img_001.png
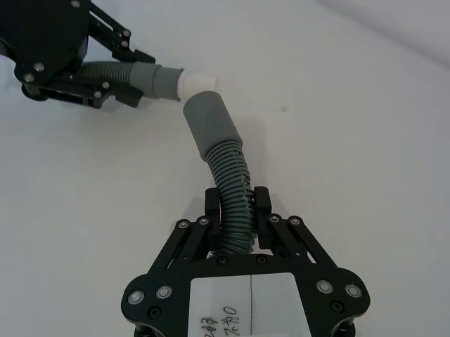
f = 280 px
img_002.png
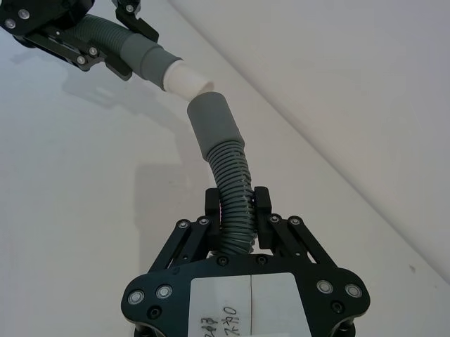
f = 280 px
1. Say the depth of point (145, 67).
approx. 16.4 cm
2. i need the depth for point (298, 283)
approx. 10.2 cm
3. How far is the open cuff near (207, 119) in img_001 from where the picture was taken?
approx. 16.7 cm
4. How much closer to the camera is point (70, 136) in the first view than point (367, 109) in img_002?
11.8 cm
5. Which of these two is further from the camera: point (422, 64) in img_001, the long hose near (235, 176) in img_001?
point (422, 64) in img_001
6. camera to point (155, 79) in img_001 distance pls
approx. 17.8 cm
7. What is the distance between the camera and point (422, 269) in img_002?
approx. 30.1 cm
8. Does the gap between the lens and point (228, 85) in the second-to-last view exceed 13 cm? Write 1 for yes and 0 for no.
1
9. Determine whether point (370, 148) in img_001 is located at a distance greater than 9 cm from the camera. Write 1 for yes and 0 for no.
1
